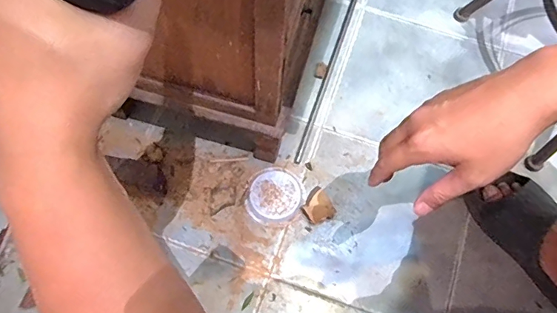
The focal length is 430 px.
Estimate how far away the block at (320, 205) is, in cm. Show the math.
Opposite edges: (311, 190), (330, 219)
Actual size ~ 6.1 cm
Size in the image = sqrt((330 - 311)**2 + (219 - 190)**2) = 35 px
Depth = focal length * actual size / size in the image = 430 * 6.1 / 35 = 74.9 cm
